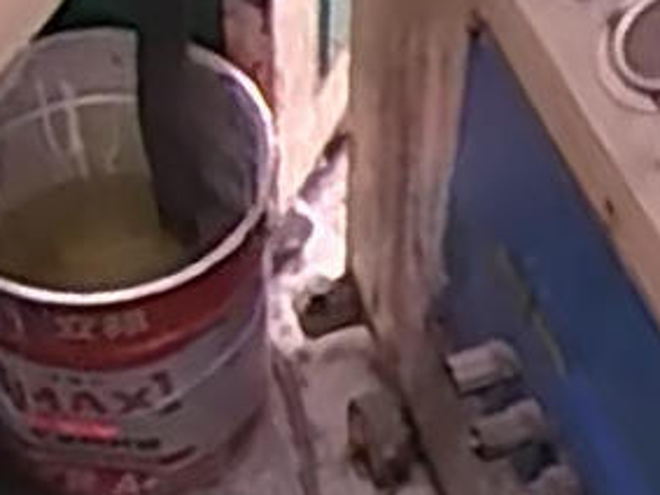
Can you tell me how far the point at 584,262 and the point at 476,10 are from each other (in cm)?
18.3

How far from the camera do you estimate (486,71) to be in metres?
1.198

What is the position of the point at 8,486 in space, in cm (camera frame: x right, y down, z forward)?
(-31.3, 23.2, 167.5)

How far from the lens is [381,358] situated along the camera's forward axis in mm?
1707

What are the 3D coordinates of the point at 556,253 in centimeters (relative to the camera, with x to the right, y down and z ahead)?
(15.5, 0.4, 119.5)

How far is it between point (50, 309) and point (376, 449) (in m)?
0.377

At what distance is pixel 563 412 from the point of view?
1231 mm

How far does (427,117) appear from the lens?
4.451ft

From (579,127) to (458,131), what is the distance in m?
0.246

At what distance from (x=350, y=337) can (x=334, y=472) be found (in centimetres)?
13.5

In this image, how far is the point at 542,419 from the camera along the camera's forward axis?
4.100 feet

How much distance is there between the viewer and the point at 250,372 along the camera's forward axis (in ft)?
5.729

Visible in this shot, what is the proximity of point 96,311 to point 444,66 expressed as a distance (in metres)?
0.363

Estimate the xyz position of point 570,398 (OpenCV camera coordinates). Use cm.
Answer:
(16.8, 10.5, 121.9)

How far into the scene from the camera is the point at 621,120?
1013mm

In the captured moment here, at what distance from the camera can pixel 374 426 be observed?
1666 millimetres

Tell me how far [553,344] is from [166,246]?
1.957 feet

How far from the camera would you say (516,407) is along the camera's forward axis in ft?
4.129
